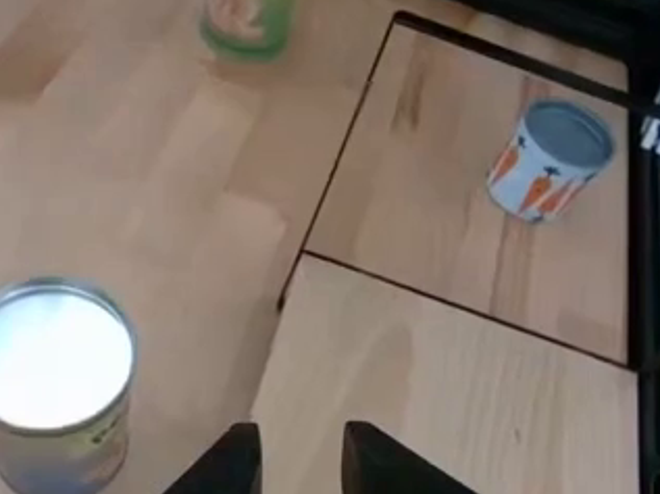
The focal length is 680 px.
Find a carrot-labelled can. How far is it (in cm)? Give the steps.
Position in the image: (554, 157)
Endpoints: (518, 218), (584, 110)
Apparent size = sqrt((584 - 518)^2 + (218 - 110)^2) = 127 px
Actual size ≈ 8.2 cm
Distance from the camera = focal length * actual size / apparent size = 680 * 8.2 / 127 = 43.9 cm
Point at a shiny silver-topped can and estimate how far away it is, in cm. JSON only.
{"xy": [46, 361], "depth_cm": 25.9}
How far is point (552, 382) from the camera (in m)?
0.358
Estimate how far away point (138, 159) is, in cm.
44.6
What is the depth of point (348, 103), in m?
0.508
